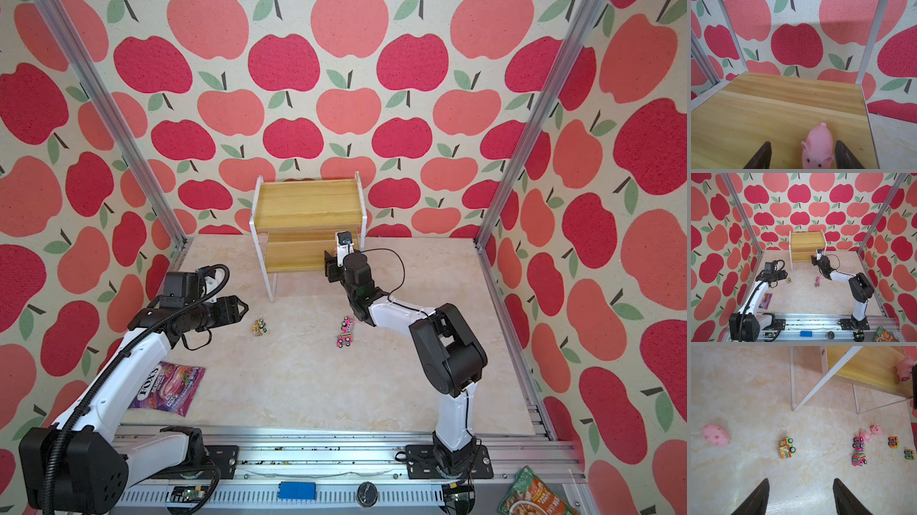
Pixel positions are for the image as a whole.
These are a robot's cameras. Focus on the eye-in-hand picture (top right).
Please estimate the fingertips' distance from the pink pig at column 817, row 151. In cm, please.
1.7
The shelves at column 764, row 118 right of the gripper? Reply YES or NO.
NO.
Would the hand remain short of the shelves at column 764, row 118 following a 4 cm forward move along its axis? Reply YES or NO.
YES.
